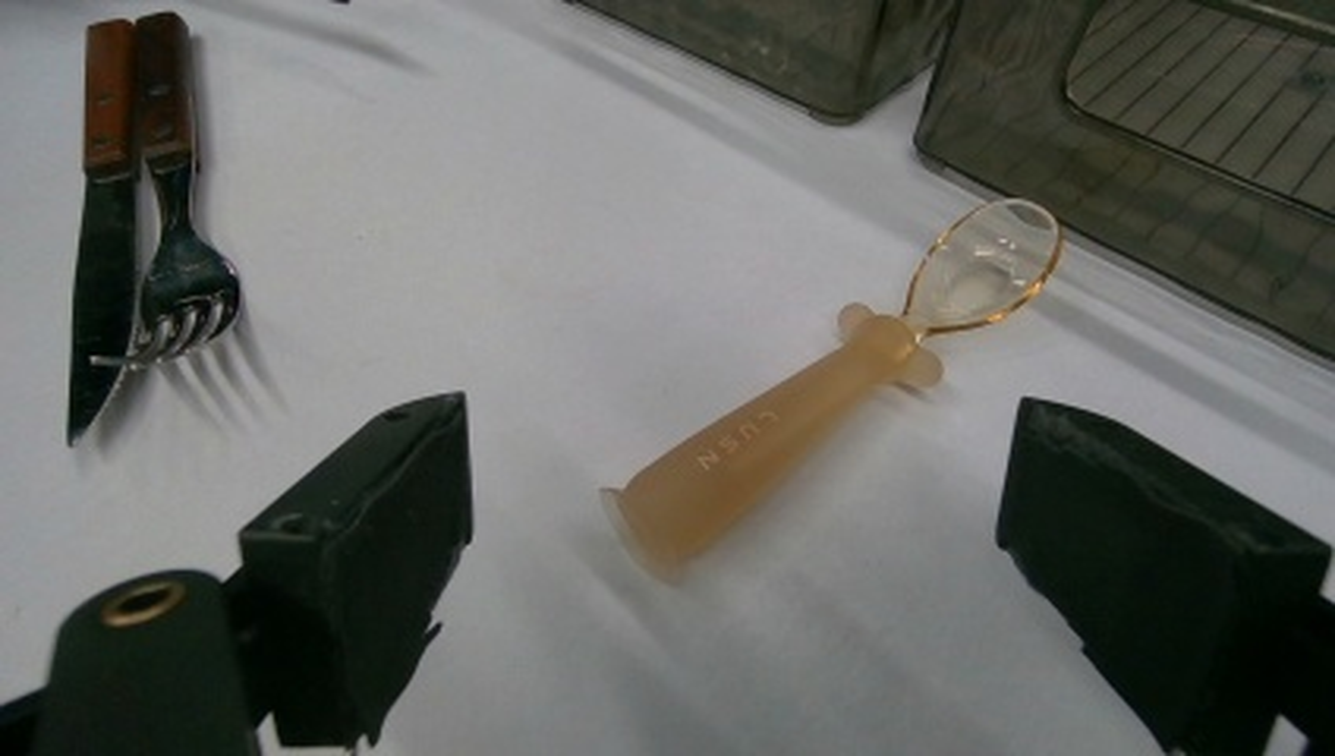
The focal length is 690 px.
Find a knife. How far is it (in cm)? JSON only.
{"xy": [108, 253], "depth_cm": 18.5}
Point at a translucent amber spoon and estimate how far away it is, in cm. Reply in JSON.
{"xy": [983, 269], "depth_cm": 17.6}
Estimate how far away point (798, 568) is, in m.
0.131
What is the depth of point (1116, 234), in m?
0.176
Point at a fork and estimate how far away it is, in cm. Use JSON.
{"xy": [193, 285], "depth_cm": 18.0}
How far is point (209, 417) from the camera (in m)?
0.157
